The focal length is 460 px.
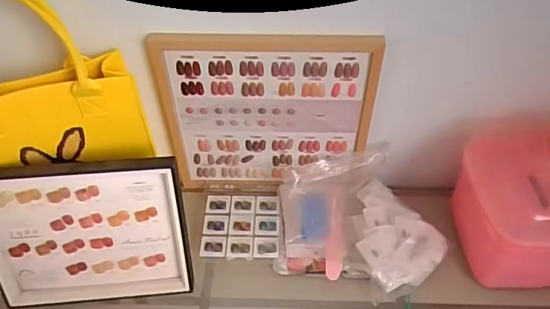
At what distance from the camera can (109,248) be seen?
2.185ft

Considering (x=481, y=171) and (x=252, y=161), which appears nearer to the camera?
(x=481, y=171)

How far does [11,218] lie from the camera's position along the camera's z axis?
63.2cm

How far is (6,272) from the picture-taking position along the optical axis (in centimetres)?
67.1

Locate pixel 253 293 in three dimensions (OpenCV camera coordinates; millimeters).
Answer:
(-34, 216, 718)

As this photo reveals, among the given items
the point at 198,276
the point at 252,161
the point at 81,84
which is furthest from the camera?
the point at 252,161

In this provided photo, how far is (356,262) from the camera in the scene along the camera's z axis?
2.406 ft

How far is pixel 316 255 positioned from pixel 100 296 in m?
0.34

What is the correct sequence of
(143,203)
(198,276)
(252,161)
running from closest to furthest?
(143,203) < (198,276) < (252,161)

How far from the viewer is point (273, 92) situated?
2.262 feet

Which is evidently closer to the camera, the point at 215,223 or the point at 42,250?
the point at 42,250

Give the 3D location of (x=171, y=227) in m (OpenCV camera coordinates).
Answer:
(-0.149, 0.105, 0.662)

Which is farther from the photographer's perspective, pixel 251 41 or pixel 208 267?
pixel 208 267

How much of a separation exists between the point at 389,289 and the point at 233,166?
32.9cm

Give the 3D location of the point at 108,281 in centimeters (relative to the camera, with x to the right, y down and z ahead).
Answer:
(-25.2, 19.3, 69.9)

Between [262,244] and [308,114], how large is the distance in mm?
223

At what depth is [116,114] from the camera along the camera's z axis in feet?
2.05

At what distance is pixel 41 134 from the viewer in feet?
2.09

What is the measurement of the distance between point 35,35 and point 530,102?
79.8 centimetres

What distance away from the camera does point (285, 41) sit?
629 mm

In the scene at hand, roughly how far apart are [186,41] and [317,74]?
7.46 inches

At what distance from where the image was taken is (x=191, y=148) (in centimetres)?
78.2

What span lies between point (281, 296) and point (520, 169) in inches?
16.34
